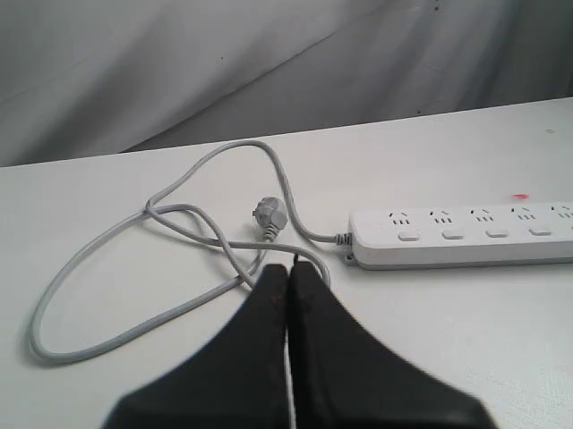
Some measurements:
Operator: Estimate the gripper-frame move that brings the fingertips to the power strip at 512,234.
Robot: Right 21.3 centimeters / down 11.1 centimeters / forward 27.8 centimeters
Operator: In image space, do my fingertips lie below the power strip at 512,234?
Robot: Yes
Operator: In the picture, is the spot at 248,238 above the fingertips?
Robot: Yes
